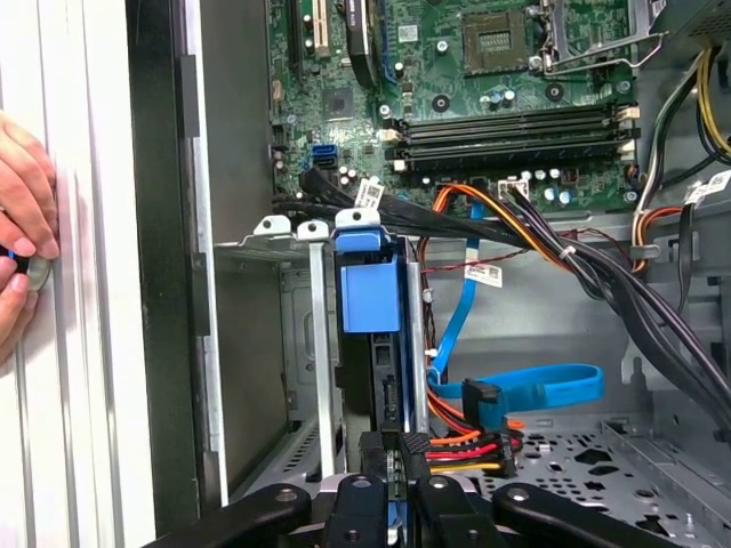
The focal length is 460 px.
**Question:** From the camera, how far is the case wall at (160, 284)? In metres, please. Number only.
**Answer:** 0.17

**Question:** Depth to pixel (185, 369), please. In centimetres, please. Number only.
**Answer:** 17

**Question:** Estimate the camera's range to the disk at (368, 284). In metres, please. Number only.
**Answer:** 0.17

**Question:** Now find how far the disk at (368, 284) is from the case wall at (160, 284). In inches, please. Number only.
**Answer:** 3

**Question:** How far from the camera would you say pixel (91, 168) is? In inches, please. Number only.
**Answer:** 14

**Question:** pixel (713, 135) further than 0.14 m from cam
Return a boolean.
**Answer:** true

